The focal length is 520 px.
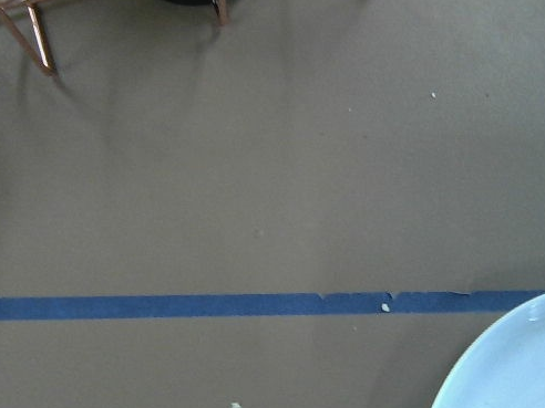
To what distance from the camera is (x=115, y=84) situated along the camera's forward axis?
0.827 ft

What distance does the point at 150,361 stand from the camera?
0.726 feet

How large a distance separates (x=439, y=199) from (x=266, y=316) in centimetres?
9.9

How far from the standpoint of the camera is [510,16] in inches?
10.75

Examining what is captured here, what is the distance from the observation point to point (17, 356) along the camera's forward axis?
219 millimetres

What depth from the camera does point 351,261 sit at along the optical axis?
236 millimetres

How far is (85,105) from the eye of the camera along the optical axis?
0.249m

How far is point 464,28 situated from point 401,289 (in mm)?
143

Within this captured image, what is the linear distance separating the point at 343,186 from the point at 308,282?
0.049 metres

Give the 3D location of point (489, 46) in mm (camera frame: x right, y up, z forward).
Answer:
(113, 82, 268)

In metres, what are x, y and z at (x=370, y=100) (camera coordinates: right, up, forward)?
(0.049, 0.052, 0.257)

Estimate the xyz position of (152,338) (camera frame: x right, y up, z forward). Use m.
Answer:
(-0.052, -0.059, 0.224)

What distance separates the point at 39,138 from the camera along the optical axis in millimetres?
243

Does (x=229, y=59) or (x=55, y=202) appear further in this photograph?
(x=229, y=59)

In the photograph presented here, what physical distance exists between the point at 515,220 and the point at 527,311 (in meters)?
0.047

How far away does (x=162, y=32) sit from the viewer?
0.854ft

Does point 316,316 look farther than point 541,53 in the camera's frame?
No

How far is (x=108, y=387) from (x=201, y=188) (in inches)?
3.74

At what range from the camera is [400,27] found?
0.879 feet

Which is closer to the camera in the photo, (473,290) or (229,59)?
(473,290)

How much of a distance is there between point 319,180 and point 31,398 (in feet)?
0.514
